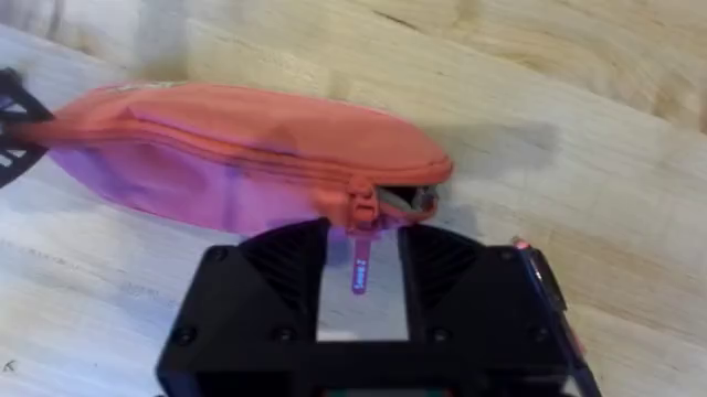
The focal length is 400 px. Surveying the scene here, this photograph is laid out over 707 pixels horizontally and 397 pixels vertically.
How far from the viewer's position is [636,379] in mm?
288

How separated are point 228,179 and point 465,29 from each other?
18.0 cm

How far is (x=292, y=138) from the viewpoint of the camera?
0.205 metres

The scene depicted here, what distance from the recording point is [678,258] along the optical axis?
11.06 inches

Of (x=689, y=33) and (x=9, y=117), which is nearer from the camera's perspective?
(x=9, y=117)

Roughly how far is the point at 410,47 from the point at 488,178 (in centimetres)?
10.2

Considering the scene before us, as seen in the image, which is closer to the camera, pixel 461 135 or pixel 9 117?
pixel 9 117

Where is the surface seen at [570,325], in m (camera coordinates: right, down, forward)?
(0.149, 0.094, 0.284)

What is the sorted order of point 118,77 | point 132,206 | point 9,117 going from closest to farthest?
point 9,117, point 132,206, point 118,77

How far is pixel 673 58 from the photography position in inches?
10.63

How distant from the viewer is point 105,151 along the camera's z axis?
0.629 feet

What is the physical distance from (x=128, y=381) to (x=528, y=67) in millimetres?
349

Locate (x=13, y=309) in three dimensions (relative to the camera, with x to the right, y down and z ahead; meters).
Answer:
(-0.236, 0.080, 0.276)

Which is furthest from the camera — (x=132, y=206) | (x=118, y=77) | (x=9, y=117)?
(x=118, y=77)

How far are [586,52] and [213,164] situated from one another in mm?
247

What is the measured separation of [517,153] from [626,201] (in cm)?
8.3

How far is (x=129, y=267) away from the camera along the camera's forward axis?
0.904 ft

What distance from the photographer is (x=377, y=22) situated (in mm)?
265

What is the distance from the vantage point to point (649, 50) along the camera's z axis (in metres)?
0.269

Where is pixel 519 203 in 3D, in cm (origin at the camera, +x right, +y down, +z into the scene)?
(11.0, 0.7, 27.6)

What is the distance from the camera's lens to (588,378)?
0.280 meters

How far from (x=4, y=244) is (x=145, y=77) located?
14.9 cm
